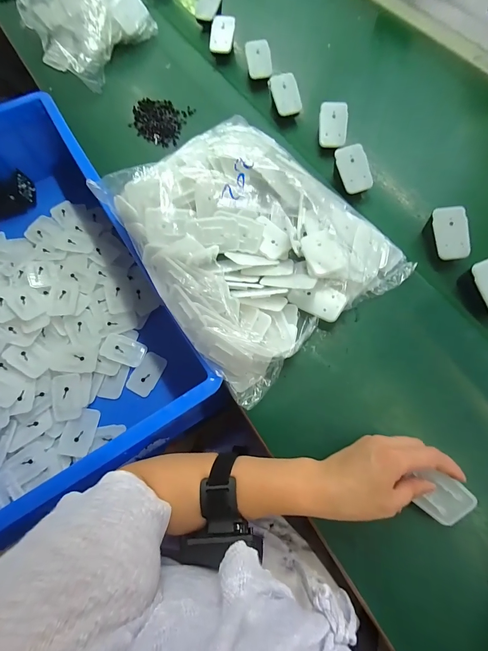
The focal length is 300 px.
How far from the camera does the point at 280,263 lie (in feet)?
1.345

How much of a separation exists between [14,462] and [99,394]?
0.457 ft

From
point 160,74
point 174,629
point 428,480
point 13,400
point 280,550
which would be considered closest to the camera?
point 174,629

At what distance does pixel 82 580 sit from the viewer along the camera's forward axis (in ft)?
0.570

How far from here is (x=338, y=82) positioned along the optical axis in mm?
717

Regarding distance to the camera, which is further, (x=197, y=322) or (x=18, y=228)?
(x=18, y=228)

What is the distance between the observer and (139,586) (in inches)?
7.53

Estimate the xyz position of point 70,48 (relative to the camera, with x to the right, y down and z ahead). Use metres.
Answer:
(-0.325, -0.519, 0.569)

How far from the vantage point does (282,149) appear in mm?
441

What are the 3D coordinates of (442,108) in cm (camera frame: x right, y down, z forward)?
(41.9, -45.9, 64.4)

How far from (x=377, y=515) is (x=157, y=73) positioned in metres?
0.767

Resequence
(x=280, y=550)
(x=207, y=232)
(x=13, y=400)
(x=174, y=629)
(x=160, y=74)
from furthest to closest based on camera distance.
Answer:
1. (x=160, y=74)
2. (x=13, y=400)
3. (x=207, y=232)
4. (x=280, y=550)
5. (x=174, y=629)

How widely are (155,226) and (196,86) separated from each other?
1.214ft

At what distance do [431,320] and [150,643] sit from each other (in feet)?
1.385

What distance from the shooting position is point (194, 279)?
0.368 metres

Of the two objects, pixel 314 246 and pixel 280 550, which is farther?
pixel 314 246

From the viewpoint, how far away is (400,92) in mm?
680

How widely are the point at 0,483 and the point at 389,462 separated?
20.02 inches

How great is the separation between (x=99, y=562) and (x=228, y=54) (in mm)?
762

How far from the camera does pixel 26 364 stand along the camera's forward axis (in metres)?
0.471

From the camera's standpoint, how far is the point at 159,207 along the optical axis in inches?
14.72

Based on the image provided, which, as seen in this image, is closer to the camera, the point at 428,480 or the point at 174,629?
the point at 174,629

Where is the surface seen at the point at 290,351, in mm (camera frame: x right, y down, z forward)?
(55, 30, 360)
